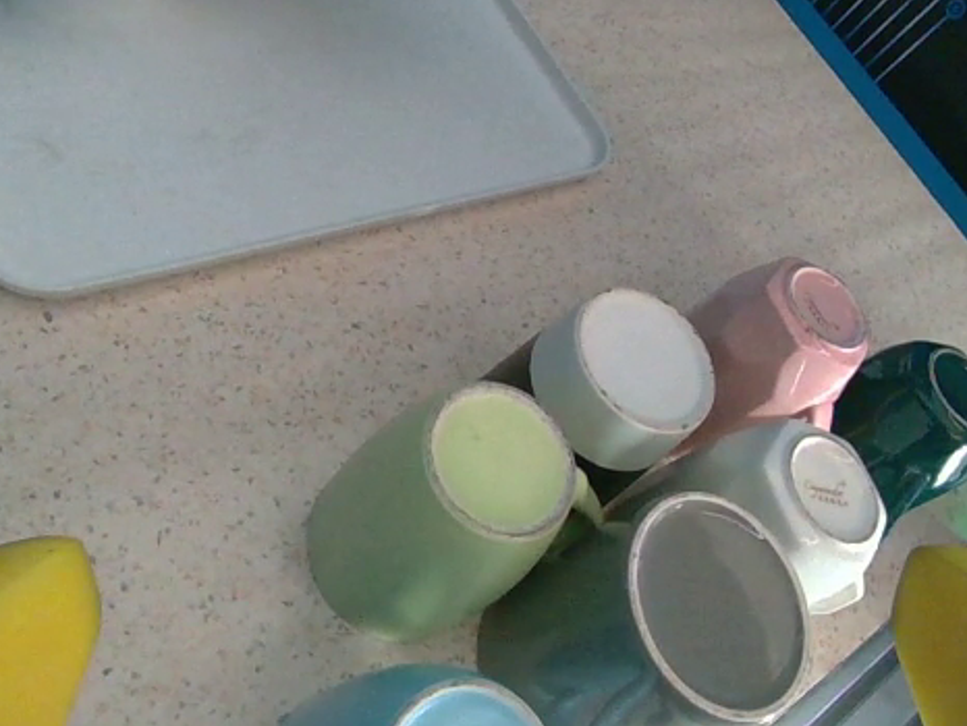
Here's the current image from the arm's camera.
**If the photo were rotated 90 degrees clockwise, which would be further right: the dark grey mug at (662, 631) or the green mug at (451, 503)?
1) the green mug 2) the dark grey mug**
1) the green mug

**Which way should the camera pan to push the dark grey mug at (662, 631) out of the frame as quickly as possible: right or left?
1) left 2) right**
1) left

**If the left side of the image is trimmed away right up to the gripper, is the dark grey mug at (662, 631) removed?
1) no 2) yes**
1) no

